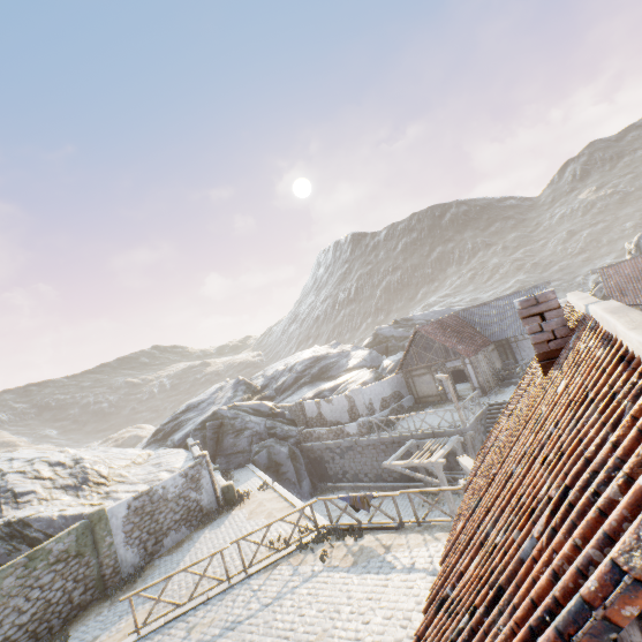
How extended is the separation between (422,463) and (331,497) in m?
6.60

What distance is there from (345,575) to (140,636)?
261 inches

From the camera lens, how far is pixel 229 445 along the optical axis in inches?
1186

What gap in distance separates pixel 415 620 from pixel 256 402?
25570 mm

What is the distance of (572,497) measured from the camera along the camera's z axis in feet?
7.42

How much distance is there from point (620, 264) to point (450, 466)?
743 inches

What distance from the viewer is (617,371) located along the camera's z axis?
2.65 meters

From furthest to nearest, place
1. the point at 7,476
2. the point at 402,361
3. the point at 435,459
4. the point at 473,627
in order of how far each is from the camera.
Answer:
1. the point at 402,361
2. the point at 7,476
3. the point at 435,459
4. the point at 473,627

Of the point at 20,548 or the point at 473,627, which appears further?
the point at 20,548

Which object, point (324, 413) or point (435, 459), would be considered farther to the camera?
point (324, 413)

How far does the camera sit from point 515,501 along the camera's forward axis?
338 cm

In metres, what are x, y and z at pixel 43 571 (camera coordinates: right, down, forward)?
(-10.31, 9.27, 13.92)

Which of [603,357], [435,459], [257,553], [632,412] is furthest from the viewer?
[435,459]

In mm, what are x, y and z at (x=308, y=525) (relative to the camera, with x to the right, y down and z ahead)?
(-541, 8367, 15555)

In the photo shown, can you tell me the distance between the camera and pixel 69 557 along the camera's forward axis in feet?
48.1

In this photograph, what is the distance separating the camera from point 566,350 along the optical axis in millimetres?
4859

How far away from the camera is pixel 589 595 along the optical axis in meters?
1.57

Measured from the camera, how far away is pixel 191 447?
1026 inches

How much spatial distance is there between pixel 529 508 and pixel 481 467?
4.99 meters

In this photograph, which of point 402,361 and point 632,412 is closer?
point 632,412

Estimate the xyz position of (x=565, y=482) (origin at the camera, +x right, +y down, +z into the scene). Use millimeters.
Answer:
(1557, 1029, 2442)

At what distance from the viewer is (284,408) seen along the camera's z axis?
34.3 m

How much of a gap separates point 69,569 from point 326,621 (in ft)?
36.5
